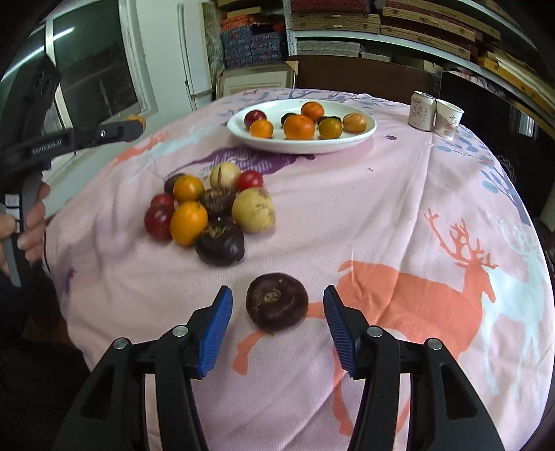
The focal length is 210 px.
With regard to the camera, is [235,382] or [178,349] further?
[235,382]

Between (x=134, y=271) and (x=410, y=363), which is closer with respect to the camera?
(x=410, y=363)

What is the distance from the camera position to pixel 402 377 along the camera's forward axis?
0.098 metres

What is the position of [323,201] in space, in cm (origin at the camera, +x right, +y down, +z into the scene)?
(4.7, -3.7, 22.1)

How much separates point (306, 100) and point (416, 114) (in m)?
0.259

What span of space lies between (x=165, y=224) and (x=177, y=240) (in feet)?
0.076

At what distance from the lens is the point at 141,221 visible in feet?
0.742

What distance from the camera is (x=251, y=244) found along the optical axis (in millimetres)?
188

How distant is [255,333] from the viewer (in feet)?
0.431

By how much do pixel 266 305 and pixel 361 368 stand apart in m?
0.073

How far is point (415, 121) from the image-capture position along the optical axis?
0.369 metres

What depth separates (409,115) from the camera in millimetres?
379

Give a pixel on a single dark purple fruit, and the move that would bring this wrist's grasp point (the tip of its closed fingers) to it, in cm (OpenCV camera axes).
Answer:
[276, 304], offset (-0.2, 0.4, -0.4)

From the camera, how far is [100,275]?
162 mm

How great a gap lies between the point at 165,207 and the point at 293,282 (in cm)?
14.5

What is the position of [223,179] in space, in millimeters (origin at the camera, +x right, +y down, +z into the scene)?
(-61, -64, 226)

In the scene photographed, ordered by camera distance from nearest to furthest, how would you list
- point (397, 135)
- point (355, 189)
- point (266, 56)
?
point (355, 189), point (397, 135), point (266, 56)

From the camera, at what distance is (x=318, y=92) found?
0.571 m
